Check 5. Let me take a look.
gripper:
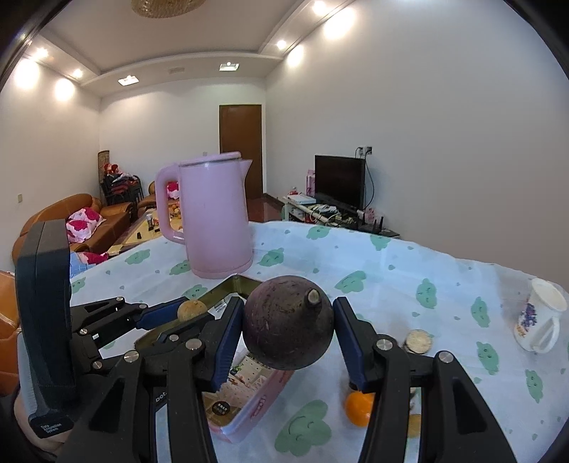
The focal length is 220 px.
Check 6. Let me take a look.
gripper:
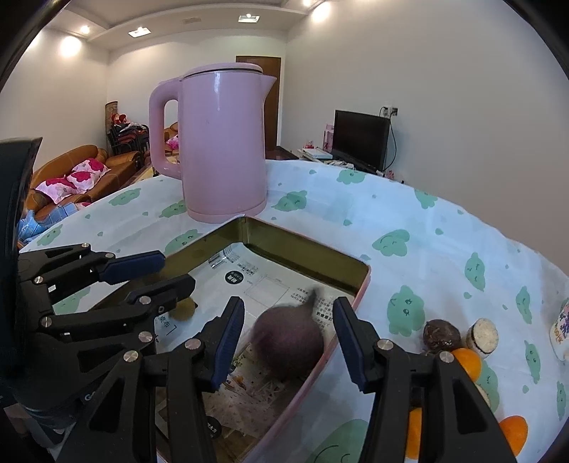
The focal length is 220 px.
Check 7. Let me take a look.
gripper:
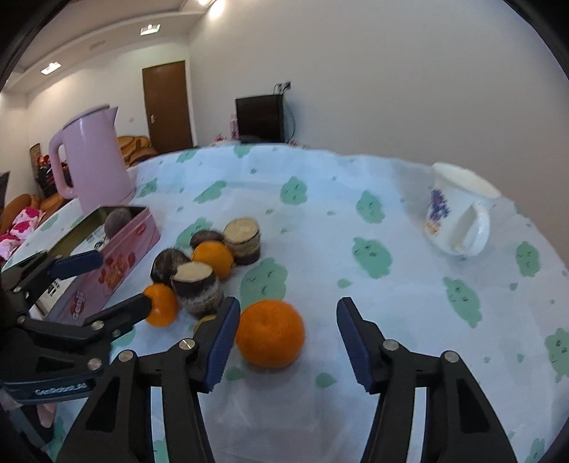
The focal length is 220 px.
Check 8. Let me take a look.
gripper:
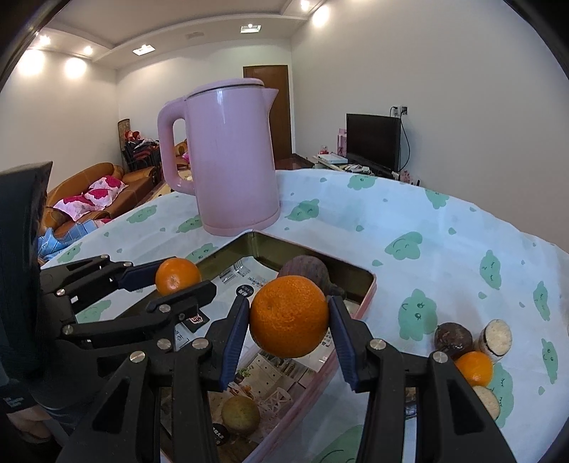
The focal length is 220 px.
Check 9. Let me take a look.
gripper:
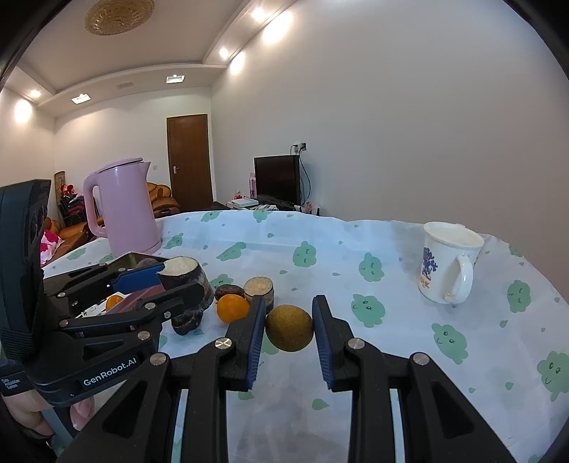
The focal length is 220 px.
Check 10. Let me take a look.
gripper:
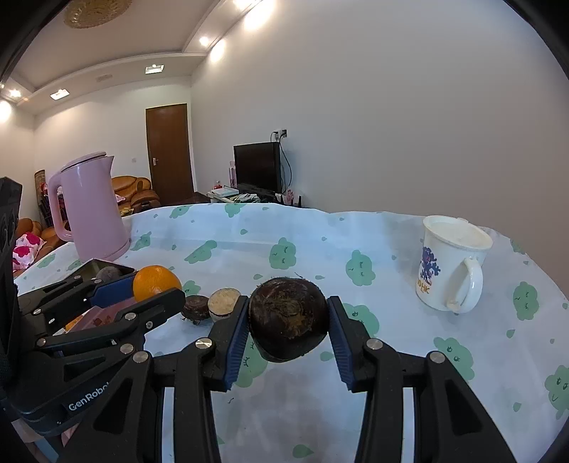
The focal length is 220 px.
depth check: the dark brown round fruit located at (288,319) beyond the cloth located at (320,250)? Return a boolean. false
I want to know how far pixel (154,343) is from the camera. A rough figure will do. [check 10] 19 centimetres
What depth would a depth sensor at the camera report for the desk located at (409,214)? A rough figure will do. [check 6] 30 centimetres
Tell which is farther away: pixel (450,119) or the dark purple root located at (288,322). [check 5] pixel (450,119)
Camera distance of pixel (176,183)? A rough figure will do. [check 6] 38 centimetres
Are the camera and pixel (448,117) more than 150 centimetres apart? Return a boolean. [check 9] false
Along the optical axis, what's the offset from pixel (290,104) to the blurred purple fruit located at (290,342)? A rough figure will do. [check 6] -310 centimetres
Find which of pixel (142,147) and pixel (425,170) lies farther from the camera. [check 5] pixel (142,147)
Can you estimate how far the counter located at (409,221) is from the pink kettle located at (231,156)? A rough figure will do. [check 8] 27 centimetres
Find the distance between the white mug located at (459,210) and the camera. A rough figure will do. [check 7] 19 centimetres
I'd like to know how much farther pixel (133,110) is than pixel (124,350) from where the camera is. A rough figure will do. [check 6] 263 centimetres
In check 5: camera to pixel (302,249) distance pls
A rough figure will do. 46 centimetres
